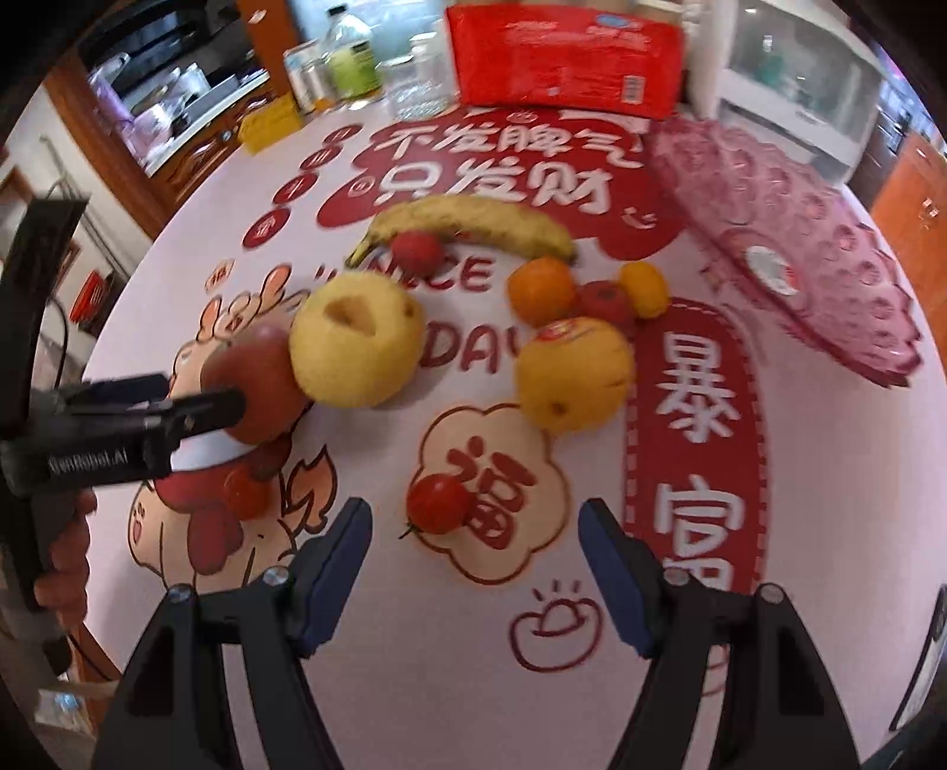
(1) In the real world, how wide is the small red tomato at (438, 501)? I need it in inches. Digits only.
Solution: 1.1
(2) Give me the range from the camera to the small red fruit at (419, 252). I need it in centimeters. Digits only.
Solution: 20.9
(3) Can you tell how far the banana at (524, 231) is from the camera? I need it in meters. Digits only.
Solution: 0.203
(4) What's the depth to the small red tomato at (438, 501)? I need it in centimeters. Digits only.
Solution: 15.6
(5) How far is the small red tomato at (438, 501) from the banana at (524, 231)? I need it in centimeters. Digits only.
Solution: 16.4
